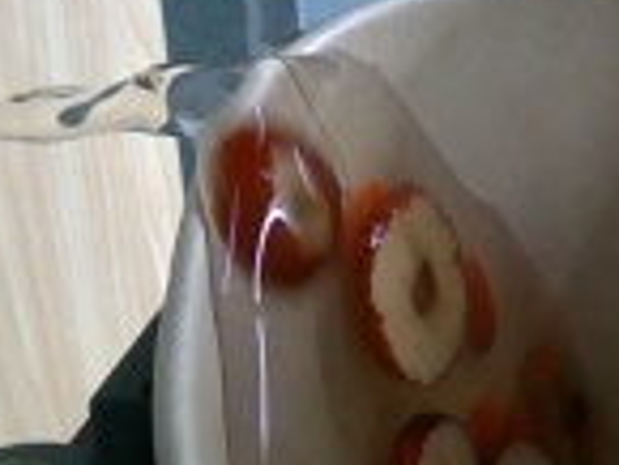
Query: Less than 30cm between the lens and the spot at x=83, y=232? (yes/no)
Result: No
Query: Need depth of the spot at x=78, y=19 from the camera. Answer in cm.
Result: Approximately 45.1cm.
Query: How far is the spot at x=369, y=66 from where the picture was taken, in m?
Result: About 0.093m.
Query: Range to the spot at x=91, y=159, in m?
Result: 0.445m, roughly.
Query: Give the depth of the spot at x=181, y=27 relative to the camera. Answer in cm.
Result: 149.7cm from the camera.
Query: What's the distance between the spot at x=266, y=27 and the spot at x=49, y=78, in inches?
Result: It's about 50.8in.
